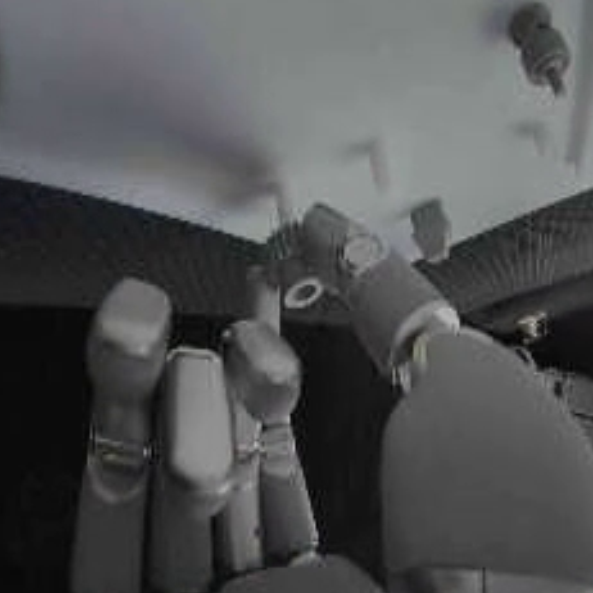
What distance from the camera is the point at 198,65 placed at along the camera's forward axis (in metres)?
0.083

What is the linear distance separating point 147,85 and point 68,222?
71 mm

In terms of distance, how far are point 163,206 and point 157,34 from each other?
7.0cm

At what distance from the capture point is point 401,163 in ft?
0.472

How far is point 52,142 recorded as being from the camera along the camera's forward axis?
8.8cm

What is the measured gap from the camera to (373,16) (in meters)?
0.079

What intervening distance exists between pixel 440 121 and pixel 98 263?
16.5 centimetres

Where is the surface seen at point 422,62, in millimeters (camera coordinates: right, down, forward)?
(37, -58, 95)

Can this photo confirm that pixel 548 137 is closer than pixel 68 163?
No

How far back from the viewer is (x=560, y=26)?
78mm

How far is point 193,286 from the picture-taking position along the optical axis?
22.5 centimetres

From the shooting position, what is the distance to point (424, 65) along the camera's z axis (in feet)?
0.312

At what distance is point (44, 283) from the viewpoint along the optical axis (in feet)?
0.534

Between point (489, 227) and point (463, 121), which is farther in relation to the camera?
point (489, 227)

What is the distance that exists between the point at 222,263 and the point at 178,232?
0.046m

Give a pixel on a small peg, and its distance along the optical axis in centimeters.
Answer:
(542, 44), 7.2 centimeters

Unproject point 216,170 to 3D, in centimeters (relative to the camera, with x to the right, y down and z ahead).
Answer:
(-2.9, -3.8, 12.6)

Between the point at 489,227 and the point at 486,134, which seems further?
the point at 489,227
